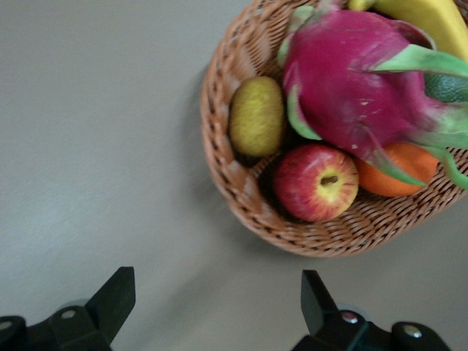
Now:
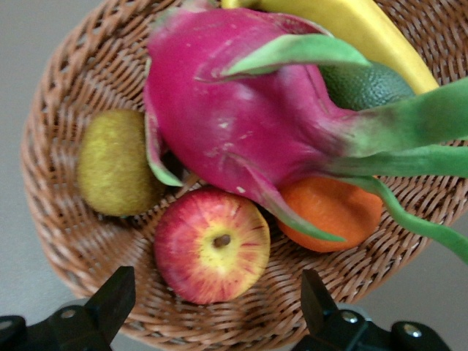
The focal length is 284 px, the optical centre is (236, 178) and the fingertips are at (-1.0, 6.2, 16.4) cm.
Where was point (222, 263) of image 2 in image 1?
[329, 194]
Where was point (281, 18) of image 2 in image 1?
[399, 24]
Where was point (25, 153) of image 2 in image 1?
[206, 103]
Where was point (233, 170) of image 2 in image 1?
[357, 133]
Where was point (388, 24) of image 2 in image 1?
[464, 28]
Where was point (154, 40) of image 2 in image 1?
[308, 32]
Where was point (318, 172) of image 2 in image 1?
[406, 140]
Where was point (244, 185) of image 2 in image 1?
[360, 144]
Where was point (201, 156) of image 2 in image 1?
[338, 121]
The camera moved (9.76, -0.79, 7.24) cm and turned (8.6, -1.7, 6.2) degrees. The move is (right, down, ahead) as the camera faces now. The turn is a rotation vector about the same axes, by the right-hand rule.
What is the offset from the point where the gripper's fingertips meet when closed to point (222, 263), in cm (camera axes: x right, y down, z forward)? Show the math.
Match in image 1: (329, 194)
Lens distortion: small
With the camera's turn undone = (329, 194) rotated by (-8.6, 1.7, -6.2) degrees = (344, 227)
Disparity in x = 344 - 222 = 122 px
Pixels from centre = 344 - 236 = 108 px
Depth = (focal length * move right - pixels from centre * move ahead) / disparity = (284 * 9.76 - 108 * 7.24) / 122 = (2771.84 - 781.92) / 122 = 1989.92 / 122 = 16.3 cm
Right of the camera = (x - centre x) * depth / focal length = (222 - 236) * 16.3 / 284 = -0.8 cm
Down from the camera = (y - centre y) * depth / focal length = (263 - 178) * 16.3 / 284 = 4.9 cm
Offset = (right, down, depth) - fingertips = (-0.8, 4.9, 16.3) - (-1.0, 6.2, 16.4) = (0.2, -1.3, -0.1) cm
Between the fingers? maybe
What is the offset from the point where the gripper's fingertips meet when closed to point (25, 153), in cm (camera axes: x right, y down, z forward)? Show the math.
Match in image 1: (206, 103)
Lens distortion: small
With the camera's turn undone = (206, 103) rotated by (-8.6, 1.7, -6.2) degrees = (210, 150)
Disparity in x = 210 - 25 = 185 px
Pixels from centre = 210 - 236 = -26 px
Depth = (focal length * move right - pixels from centre * move ahead) / disparity = (284 * 9.76 - (-26) * 7.24) / 185 = (2771.84 - (-188.24)) / 185 = 2960.08 / 185 = 16.0 cm
Right of the camera = (x - centre x) * depth / focal length = (25 - 236) * 16.0 / 284 = -11.9 cm
Down from the camera = (y - centre y) * depth / focal length = (153 - 178) * 16.0 / 284 = -1.4 cm
Offset = (right, down, depth) - fingertips = (-11.9, -1.4, 16.0) - (-1.0, 6.2, 16.4) = (-10.9, -7.6, -0.4) cm
Between the fingers? no
